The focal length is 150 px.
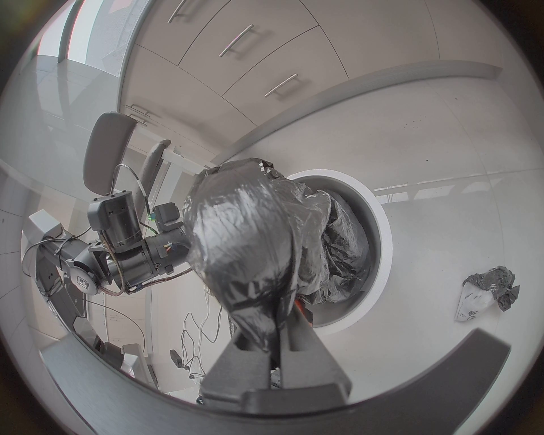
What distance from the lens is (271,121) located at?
625mm

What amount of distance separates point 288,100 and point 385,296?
0.73 meters

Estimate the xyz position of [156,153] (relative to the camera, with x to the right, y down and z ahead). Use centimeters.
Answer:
(-29.4, -16.2, 29.1)

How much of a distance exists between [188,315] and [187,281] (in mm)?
254

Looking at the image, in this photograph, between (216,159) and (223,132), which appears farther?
(216,159)

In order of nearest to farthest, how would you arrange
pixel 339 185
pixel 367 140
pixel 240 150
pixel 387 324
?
pixel 339 185
pixel 387 324
pixel 367 140
pixel 240 150

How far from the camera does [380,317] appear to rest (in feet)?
0.85

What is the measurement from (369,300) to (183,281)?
126.2cm

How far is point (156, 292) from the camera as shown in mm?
1517

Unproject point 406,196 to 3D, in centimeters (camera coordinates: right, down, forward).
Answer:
(34.7, -5.5, 29.5)

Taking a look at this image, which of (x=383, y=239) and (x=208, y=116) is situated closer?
(x=383, y=239)

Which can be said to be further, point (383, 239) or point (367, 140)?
point (367, 140)

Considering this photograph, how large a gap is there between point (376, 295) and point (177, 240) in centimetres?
25.9

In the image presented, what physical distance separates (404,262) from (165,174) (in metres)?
0.66

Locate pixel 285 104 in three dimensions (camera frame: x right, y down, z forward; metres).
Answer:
(0.054, -0.468, 0.515)

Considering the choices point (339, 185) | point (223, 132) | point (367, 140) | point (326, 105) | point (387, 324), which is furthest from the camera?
point (223, 132)

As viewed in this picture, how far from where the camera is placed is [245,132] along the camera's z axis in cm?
68.2

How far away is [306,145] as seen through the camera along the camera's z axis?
557mm

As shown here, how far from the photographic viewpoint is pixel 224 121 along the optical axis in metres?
0.61

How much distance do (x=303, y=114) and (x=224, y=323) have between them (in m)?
1.08

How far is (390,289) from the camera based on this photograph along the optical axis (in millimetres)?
268

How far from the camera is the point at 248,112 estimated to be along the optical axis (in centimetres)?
56.2

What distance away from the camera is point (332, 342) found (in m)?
0.31
